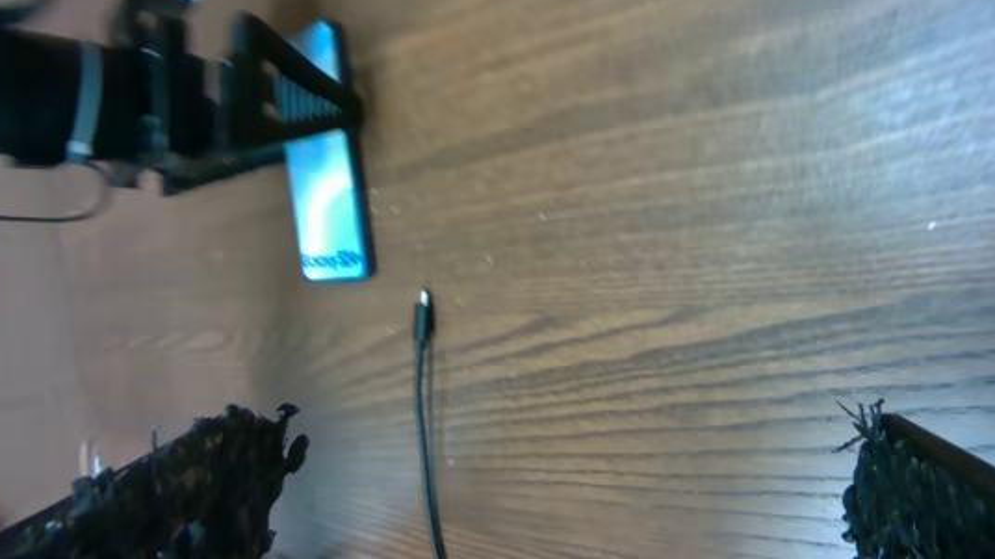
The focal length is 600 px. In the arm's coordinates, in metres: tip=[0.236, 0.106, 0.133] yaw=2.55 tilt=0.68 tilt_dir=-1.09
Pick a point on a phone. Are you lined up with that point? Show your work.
Phone: at (325, 175)
Spot straight below the gripper: (814, 282)
Error right in the image ≈ -0.296 m
Error up in the image ≈ 0.029 m
Image right, in the arm's axes = (cos(yaw), sin(yaw)) = (cos(2.55), sin(2.55)) = (-0.830, 0.558)
Image up, in the arm's axes = (-sin(yaw), cos(yaw)) = (-0.558, -0.830)
Move = error right * image right + error up * image up = -0.296 * (-0.830, 0.558) + 0.029 * (-0.558, -0.830) = (0.229, -0.189) m
Target = tip + move = (0.236, 0.106) + (0.229, -0.189) = (0.465, -0.083) m
Length of the move = sqrt(0.229^2 + (-0.189)^2) = 0.297 m
Lined up (within 0.02 m)? 0.297 >= 0.02, so no
